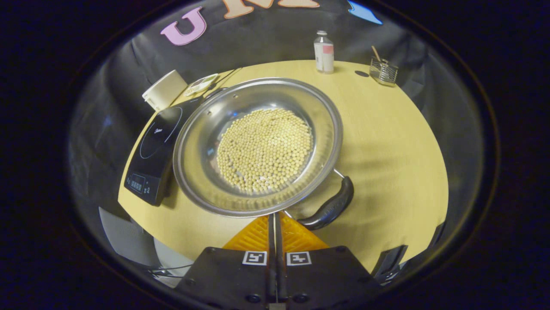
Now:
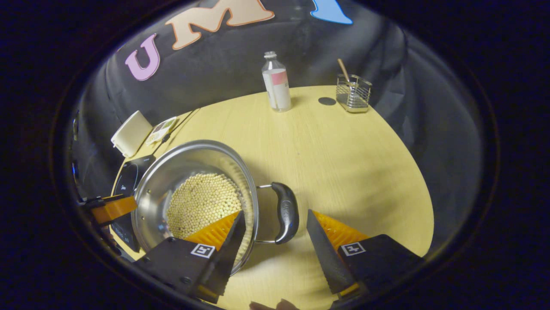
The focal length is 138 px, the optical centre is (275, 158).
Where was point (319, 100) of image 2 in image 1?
[355, 72]
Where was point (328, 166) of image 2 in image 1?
[368, 114]
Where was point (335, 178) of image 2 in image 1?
[373, 122]
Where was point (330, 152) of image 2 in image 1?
[368, 106]
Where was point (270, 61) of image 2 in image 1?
[321, 37]
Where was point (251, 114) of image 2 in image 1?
[298, 74]
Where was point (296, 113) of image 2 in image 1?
[338, 77]
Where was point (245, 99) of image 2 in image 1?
[290, 64]
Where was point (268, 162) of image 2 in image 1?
hidden
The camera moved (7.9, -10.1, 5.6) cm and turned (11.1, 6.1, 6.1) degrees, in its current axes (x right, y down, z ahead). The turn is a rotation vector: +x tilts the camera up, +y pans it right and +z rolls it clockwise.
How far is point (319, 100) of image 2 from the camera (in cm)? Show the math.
Match in image 1: (355, 72)
Lens distortion: too large to triangulate
Estimated depth ≈ 39.1 cm
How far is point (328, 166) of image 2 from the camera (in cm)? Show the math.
Match in image 1: (368, 114)
Lens distortion: too large to triangulate
Estimated depth ≈ 24.1 cm
